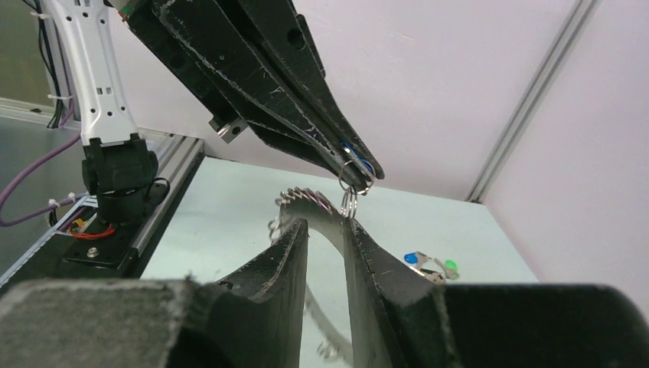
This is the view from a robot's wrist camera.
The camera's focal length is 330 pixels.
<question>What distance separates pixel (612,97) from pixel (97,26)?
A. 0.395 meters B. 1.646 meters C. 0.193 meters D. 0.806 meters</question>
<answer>D. 0.806 meters</answer>
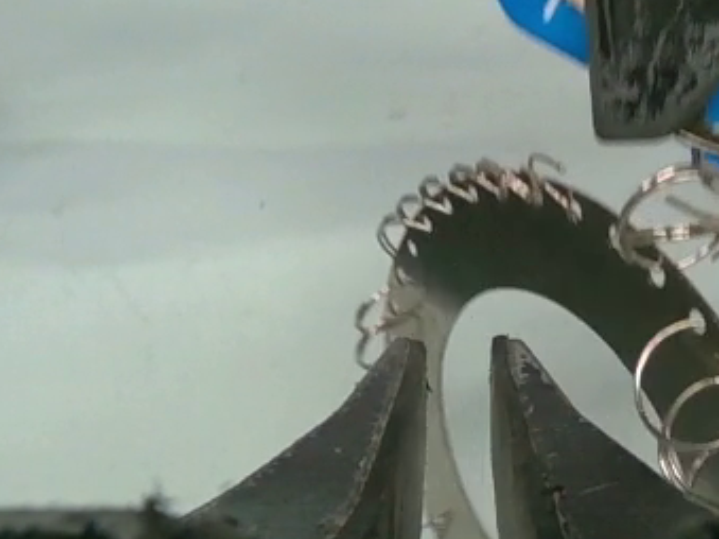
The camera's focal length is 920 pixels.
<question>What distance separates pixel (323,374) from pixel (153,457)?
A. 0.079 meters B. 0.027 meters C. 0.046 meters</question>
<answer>A. 0.079 meters</answer>
